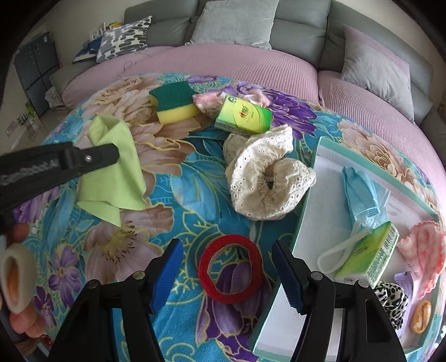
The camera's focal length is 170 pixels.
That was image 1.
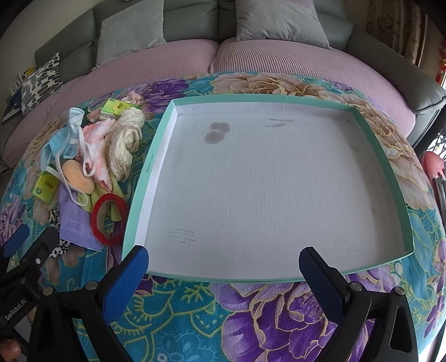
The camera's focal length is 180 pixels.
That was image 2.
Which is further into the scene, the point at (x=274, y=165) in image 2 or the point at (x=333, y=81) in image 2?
the point at (x=333, y=81) in image 2
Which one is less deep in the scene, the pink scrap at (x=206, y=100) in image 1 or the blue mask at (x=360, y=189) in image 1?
the blue mask
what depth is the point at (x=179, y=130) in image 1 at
217 mm
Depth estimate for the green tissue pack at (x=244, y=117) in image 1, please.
182 mm
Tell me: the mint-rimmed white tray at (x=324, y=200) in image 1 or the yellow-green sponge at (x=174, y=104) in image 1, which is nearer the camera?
the mint-rimmed white tray
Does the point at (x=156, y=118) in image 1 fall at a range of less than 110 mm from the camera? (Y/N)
N
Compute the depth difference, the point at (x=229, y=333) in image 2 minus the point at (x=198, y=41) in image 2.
-525 mm
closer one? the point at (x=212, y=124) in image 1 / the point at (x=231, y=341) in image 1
the point at (x=231, y=341) in image 1
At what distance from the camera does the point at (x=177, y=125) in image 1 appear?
223 mm
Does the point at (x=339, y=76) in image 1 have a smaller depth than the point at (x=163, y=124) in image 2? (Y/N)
N
